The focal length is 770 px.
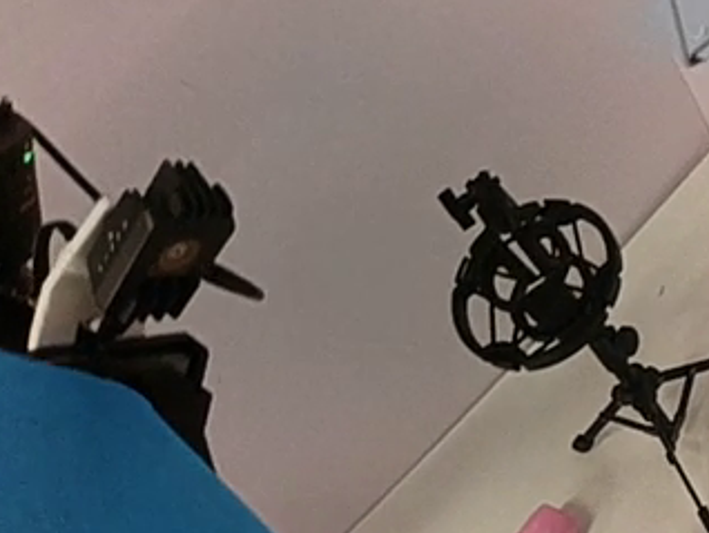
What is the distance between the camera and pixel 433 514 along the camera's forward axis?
2.400 feet

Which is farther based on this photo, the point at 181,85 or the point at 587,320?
the point at 181,85

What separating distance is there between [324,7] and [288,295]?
0.256 metres

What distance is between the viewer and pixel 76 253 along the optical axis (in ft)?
0.849

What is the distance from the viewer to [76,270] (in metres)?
0.262

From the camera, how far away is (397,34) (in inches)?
25.99

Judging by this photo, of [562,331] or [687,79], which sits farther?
[687,79]

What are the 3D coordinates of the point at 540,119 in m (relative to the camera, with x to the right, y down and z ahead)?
(0.183, -0.147, 0.736)

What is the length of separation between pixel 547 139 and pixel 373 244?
0.208 m

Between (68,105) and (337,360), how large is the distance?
341 mm

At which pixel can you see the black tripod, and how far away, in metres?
[627,369], 0.538 metres

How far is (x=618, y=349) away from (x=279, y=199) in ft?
1.034

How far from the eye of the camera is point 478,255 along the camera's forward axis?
1.390ft

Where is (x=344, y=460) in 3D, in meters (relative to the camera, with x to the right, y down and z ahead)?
(-0.013, 0.197, 0.768)

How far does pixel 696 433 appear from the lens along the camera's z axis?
0.587 m

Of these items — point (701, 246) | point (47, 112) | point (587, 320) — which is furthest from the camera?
point (701, 246)

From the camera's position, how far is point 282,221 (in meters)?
0.674

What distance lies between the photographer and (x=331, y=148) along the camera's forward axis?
671 millimetres
